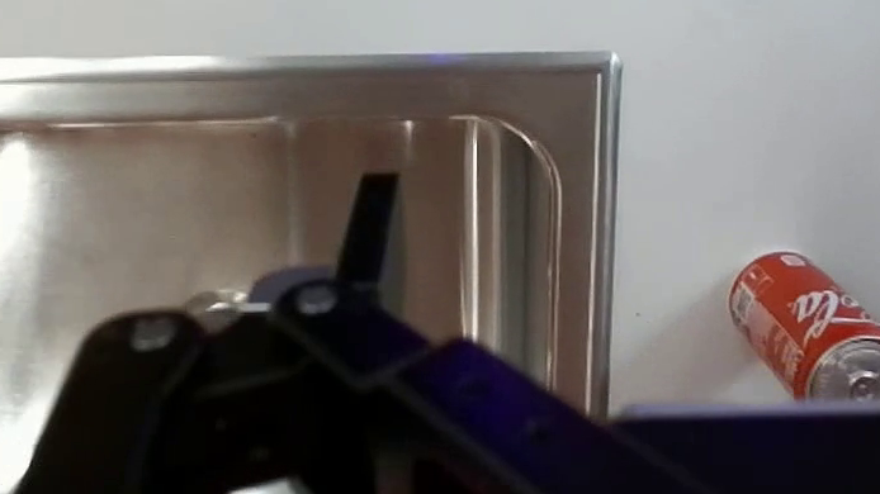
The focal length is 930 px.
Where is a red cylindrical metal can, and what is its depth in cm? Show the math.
Pixel: (838, 359)
Edge pixels: (785, 382), (856, 302)
Apparent size = sqrt((856 - 785)^2 + (382 - 302)^2) = 107 px
Physical size: about 5.3 cm
Depth = focal length * physical size / apparent size = 930 * 5.3 / 107 = 46.1 cm
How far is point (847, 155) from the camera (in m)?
0.514
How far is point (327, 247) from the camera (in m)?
0.625
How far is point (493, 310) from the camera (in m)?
0.614
